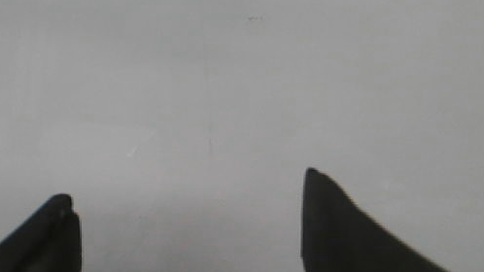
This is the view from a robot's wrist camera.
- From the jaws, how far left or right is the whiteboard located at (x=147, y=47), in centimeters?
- Left: 2.8 cm
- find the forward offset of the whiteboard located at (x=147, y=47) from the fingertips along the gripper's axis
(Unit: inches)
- 7.8 in
